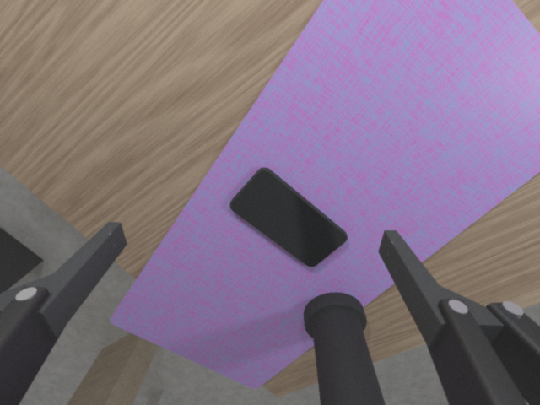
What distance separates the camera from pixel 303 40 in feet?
0.816

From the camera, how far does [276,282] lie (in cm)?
38.4

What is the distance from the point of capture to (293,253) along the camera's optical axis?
349 mm

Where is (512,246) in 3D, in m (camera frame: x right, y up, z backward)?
(0.310, -0.057, -0.345)

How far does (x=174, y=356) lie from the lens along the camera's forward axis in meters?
1.777

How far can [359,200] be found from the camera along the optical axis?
32.0cm

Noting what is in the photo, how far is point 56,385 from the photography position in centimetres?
198.7

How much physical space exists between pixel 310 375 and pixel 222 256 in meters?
0.299

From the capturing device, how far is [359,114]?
0.276 meters

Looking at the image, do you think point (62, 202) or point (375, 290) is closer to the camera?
point (62, 202)

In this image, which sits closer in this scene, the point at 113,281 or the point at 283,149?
the point at 283,149

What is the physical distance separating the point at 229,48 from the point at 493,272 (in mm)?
429

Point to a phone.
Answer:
[288,218]

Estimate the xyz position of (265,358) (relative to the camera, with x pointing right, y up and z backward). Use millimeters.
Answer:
(-8, -267, -462)

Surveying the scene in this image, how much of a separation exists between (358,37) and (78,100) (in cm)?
28.8

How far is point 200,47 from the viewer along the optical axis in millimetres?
257

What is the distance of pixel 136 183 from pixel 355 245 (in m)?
0.285

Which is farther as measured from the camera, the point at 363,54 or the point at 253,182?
the point at 253,182
